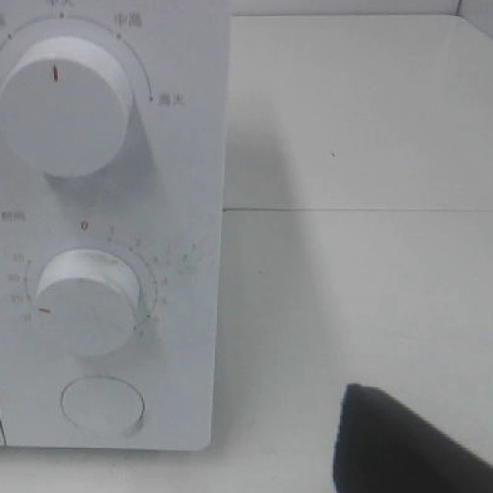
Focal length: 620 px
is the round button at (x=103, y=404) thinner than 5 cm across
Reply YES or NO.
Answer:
YES
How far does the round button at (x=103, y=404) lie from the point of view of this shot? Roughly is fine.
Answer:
Roughly 27 cm from the viewpoint.
